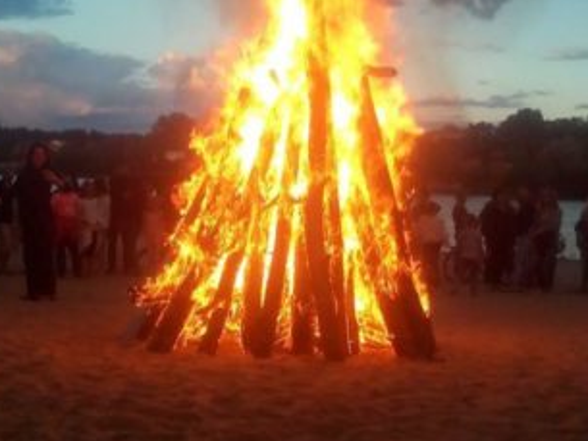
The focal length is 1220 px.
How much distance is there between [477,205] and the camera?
71357 millimetres

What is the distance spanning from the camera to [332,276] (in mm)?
10991

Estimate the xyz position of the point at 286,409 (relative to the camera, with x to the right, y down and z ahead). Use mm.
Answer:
(-55, 1307, 8550)

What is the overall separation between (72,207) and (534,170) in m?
20.8

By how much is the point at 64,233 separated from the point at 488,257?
677 centimetres

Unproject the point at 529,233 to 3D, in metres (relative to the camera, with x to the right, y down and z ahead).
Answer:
(3.80, 0.21, 19.94)

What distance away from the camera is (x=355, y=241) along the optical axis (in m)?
11.5

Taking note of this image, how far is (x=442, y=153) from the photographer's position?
20.6m

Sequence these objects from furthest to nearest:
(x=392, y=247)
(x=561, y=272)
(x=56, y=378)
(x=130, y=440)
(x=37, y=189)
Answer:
(x=561, y=272) → (x=37, y=189) → (x=392, y=247) → (x=56, y=378) → (x=130, y=440)

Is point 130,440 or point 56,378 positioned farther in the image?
point 56,378

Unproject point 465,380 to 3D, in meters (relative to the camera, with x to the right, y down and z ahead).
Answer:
(1.38, 1.29, 10.01)

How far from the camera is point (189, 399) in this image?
8.74 m

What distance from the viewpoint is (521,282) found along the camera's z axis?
2027cm

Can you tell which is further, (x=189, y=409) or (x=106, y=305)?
(x=106, y=305)

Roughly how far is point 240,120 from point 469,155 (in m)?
16.7

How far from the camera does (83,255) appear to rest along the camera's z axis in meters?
19.7

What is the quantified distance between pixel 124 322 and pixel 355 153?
3380 millimetres

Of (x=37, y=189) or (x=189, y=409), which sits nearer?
(x=189, y=409)

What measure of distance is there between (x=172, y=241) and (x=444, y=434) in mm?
4492

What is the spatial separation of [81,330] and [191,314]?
5.41 ft

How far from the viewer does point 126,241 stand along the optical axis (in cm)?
1939

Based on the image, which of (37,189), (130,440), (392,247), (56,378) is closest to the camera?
(130,440)

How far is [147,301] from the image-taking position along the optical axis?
38.1 ft
